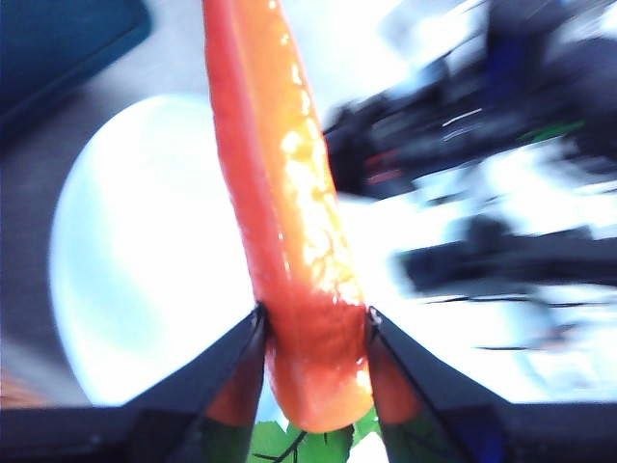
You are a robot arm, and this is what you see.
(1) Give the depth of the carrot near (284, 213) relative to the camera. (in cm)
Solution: 12.2cm.
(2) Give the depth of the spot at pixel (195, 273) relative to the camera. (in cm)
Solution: 31.5cm.
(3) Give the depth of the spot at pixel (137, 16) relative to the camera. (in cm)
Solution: 33.6cm.
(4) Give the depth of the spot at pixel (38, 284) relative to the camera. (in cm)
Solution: 24.8cm.
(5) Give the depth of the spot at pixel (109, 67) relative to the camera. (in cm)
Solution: 31.1cm.
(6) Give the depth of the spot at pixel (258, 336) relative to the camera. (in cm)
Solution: 11.8cm.
